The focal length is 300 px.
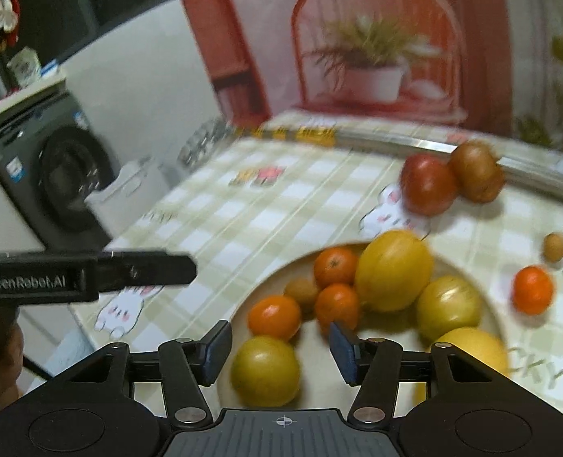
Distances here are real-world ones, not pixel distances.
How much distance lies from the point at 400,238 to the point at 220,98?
871 mm

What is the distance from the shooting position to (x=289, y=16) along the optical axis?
61.7 centimetres

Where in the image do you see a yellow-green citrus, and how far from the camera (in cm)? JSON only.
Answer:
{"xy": [265, 370], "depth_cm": 16.0}

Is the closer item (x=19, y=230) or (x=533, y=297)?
(x=533, y=297)

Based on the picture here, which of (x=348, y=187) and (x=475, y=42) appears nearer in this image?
(x=348, y=187)

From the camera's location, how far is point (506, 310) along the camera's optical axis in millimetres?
184

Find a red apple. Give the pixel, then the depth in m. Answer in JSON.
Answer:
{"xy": [429, 184], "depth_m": 0.257}

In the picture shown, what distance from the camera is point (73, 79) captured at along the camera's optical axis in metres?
1.10

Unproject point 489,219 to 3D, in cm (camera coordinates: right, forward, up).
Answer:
(21.5, 26.2, 1.4)

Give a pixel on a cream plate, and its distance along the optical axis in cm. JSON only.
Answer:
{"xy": [494, 316], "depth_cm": 16.0}

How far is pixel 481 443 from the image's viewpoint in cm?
3.6

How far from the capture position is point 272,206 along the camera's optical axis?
0.37 m

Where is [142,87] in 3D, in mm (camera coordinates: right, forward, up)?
(-644, 1212, 675)

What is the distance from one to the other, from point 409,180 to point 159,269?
0.23 m

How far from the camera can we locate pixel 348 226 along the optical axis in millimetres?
307

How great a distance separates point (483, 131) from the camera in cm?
55.9

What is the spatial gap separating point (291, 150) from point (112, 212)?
878mm

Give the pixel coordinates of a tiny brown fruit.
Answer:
(554, 246)

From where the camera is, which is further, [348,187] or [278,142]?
[278,142]

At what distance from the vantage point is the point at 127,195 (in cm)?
109.2

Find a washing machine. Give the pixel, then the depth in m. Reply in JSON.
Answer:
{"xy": [46, 174], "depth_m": 0.949}

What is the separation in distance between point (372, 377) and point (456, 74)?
2.239 feet
